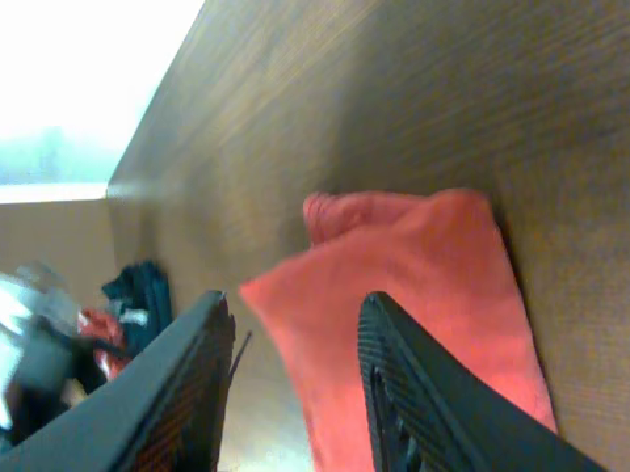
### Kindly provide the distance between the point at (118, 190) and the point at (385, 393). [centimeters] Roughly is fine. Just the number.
104

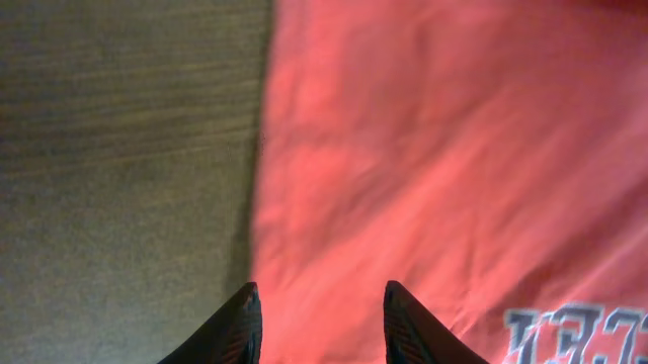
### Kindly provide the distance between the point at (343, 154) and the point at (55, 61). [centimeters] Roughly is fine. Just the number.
15

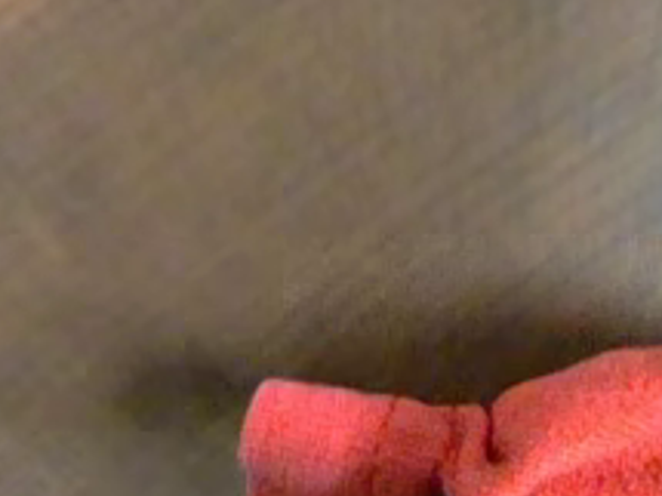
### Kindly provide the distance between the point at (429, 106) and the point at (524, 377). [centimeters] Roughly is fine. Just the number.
3

